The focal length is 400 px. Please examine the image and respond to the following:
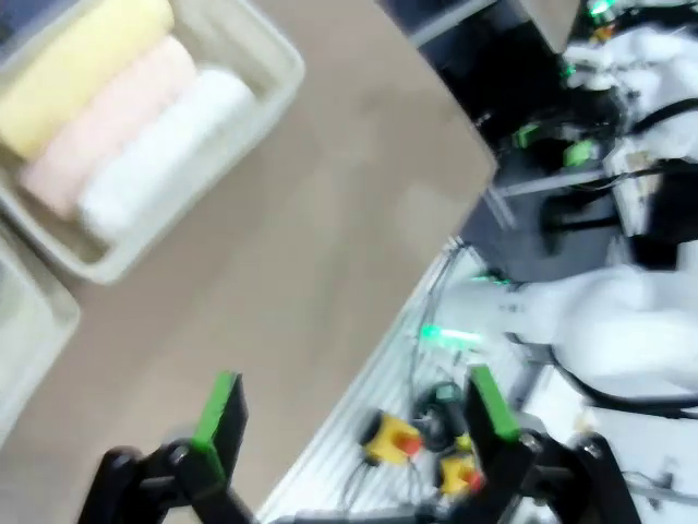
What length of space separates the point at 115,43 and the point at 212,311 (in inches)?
12.23

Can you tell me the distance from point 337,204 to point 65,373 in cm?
38.8

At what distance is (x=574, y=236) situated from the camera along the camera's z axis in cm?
244.0

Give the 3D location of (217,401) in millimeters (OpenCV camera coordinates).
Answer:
(-42, 43, 119)

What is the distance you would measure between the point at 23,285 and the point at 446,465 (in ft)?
2.708

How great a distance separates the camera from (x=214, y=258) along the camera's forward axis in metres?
0.426

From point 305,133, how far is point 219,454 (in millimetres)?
449

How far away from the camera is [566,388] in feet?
3.373

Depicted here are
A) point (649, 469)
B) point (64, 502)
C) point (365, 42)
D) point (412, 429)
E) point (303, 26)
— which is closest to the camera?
point (64, 502)

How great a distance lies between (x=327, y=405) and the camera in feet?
1.633

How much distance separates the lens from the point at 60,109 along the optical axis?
0.927 ft

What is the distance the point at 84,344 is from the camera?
0.344 m

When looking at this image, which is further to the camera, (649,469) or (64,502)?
(649,469)

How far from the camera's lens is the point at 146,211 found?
0.997ft

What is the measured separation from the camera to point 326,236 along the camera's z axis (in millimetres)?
503

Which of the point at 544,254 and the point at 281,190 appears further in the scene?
the point at 544,254

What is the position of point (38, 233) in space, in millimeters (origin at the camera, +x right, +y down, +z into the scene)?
(-236, -27, 235)

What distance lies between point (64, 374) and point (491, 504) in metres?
0.421

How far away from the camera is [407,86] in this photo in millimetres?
586

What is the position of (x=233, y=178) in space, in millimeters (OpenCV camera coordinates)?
(-132, -105, 439)

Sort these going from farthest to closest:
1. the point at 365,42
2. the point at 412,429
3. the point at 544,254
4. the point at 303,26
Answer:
the point at 544,254 > the point at 412,429 > the point at 365,42 > the point at 303,26

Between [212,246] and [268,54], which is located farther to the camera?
[212,246]

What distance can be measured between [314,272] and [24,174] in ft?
1.154
